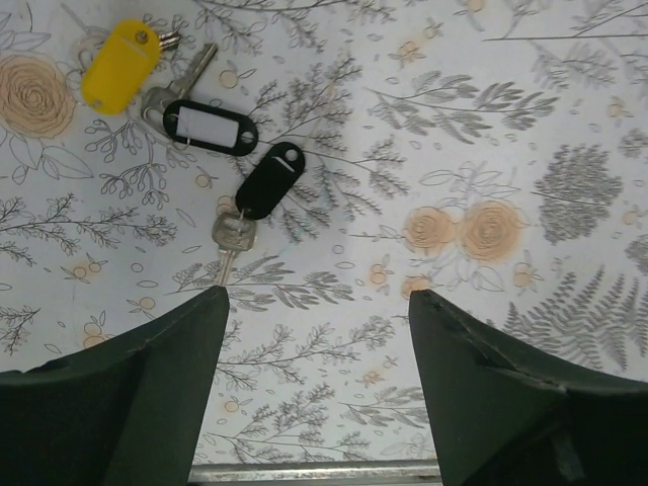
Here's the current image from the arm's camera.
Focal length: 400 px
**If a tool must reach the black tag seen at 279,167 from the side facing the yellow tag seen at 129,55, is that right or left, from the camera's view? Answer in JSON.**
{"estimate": "left"}

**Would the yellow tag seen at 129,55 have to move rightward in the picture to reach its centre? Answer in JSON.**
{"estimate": "yes"}

